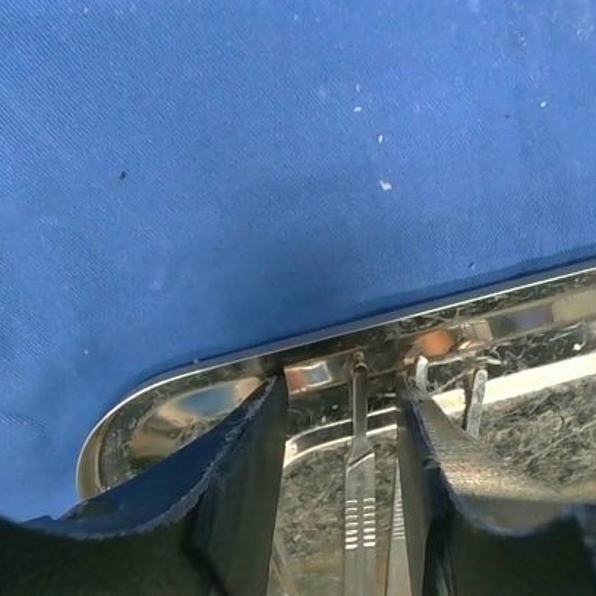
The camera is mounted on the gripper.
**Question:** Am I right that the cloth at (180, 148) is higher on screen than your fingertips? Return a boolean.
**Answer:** True.

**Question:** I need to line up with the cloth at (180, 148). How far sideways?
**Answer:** About 32 millimeters left.

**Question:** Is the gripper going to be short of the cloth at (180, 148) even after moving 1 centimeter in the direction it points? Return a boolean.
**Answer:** true

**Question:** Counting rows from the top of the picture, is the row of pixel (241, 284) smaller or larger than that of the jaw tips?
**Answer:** The row number is smaller for pixel (241, 284).

